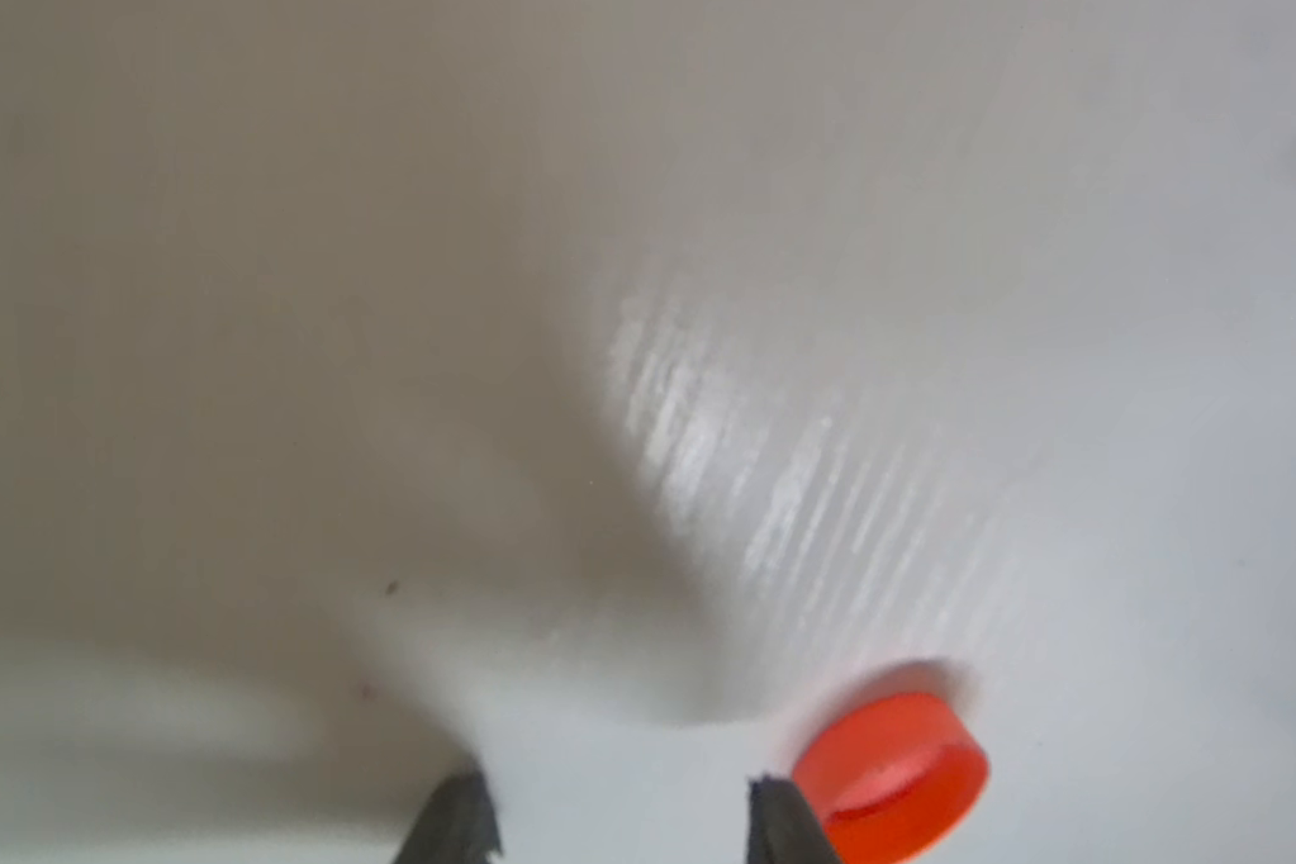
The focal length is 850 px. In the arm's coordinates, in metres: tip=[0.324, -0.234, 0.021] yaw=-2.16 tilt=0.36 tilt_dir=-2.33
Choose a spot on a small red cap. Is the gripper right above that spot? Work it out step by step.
Small red cap: pixel (888, 775)
Spot straight below the gripper: (602, 775)
Error right in the image ≈ 0.039 m
Error up in the image ≈ -0.013 m
Image right, in the arm's axes = (cos(yaw), sin(yaw)) = (cos(-2.16), sin(-2.16)) = (-0.556, -0.831)
Image up, in the arm's axes = (-sin(yaw), cos(yaw)) = (0.831, -0.556)
Move = error right × image right + error up × image up = 0.039 × (-0.556, -0.831) + (-0.013) × (0.831, -0.556) = (-0.032, -0.025) m
Target = tip + move = (0.324, -0.234) + (-0.032, -0.025) = (0.292, -0.259) m
Length of the move = √((-0.032)² + (-0.025)²) = 0.041 m
Lined up (within 0.02 m)? 0.041 ≥ 0.02, so no
